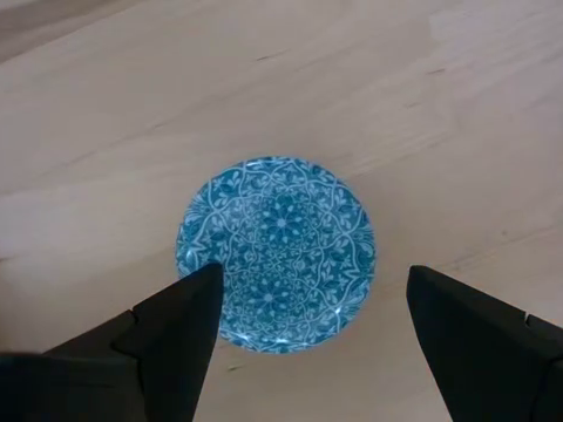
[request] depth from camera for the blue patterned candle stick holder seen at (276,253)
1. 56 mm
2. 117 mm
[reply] 2
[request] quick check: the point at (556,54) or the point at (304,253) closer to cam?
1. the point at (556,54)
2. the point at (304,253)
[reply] 2
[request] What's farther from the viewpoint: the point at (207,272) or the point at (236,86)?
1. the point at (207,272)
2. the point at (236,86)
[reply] 2
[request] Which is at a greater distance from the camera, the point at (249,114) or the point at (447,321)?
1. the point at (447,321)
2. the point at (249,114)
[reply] 2
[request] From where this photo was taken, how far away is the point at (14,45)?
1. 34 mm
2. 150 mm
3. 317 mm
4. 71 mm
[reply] 2
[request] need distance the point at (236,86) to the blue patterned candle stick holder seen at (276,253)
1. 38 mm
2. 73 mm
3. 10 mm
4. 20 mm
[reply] 2
